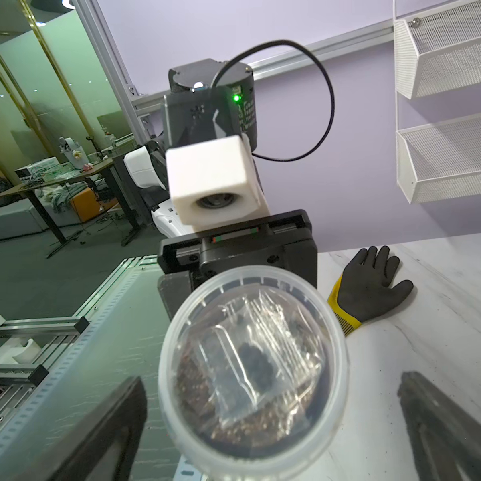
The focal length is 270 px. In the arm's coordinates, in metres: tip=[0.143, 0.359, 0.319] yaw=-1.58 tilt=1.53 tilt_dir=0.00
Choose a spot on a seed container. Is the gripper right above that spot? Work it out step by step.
Seed container: at (253, 374)
Spot straight below the gripper: (271, 388)
Error right in the image ≈ -0.006 m
Error up in the image ≈ 0.004 m
Image right, in the arm's axes = (cos(yaw), sin(yaw)) = (cos(-1.58), sin(-1.58)) = (-0.009, -1.000)
Image up, in the arm's axes = (-sin(yaw), cos(yaw)) = (1.000, -0.009)
Move = error right * image right + error up * image up = -0.006 * (-0.009, -1.000) + 0.004 * (1.000, -0.009) = (0.004, 0.006) m
New position = tip + move = (0.143, 0.359) + (0.004, 0.006) = (0.147, 0.365) m
Length of the move = sqrt(0.004^2 + 0.006^2) = 0.007 m
Lined up (within 0.02 m)? 0.007 < 0.02, so yes
